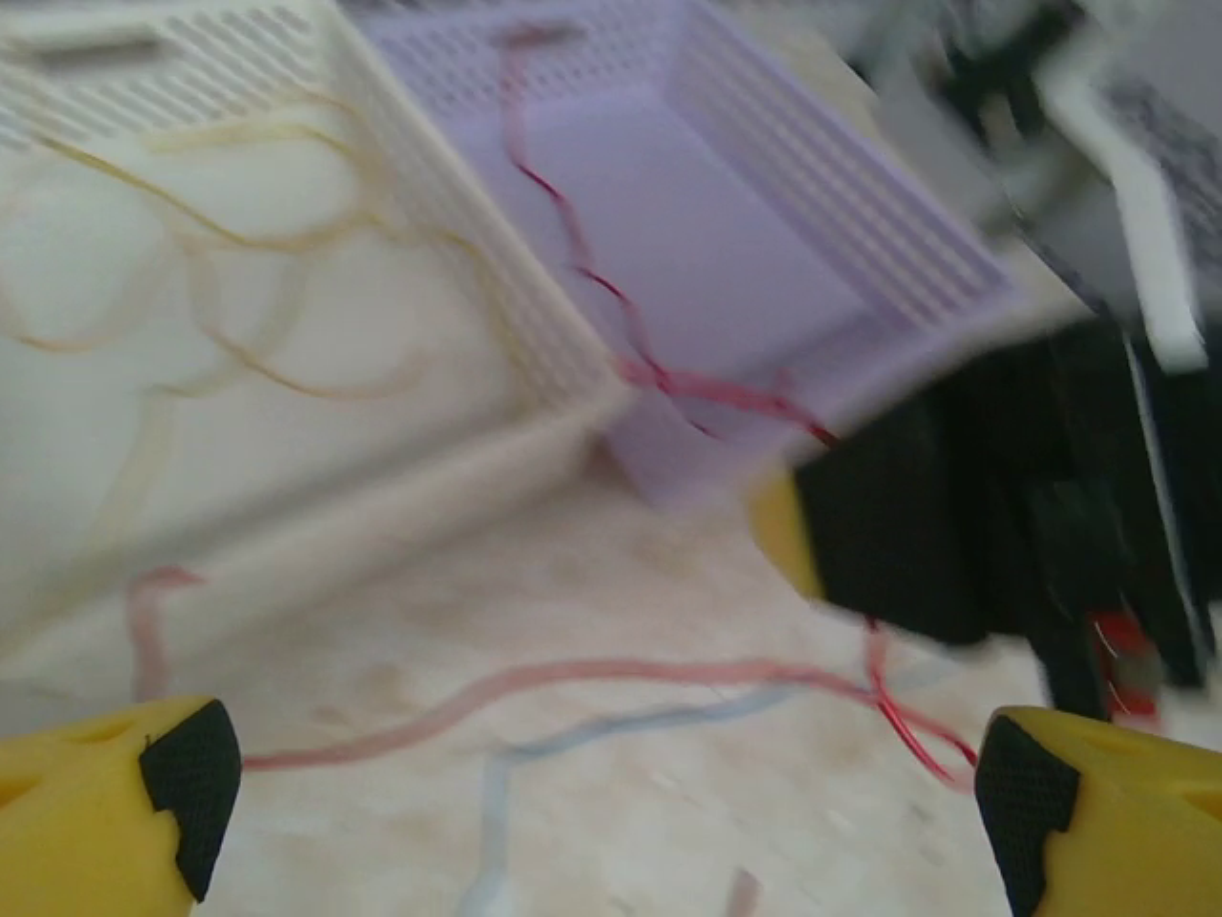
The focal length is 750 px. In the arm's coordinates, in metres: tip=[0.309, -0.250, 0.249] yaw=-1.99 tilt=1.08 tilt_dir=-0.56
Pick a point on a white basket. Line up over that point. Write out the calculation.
White basket: at (287, 495)
Spot straight below the gripper: (451, 898)
Gap right in the image: about -0.094 m
Gap up in the image: about 0.162 m
Image right, in the arm's axes = (cos(yaw), sin(yaw)) = (cos(-1.99), sin(-1.99)) = (-0.407, -0.913)
Image up, in the arm's axes = (-sin(yaw), cos(yaw)) = (0.913, -0.407)
Move = gap right * image right + gap up * image up = -0.094 * (-0.407, -0.913) + 0.162 * (0.913, -0.407) = (0.186, 0.020) m
Target = tip + move = (0.309, -0.250) + (0.186, 0.020) = (0.495, -0.230) m
Distance to move = sqrt(0.186^2 + 0.020^2) = 0.187 m
Lined up to begin with (within 0.02 m)? 0.187 >= 0.02, so no
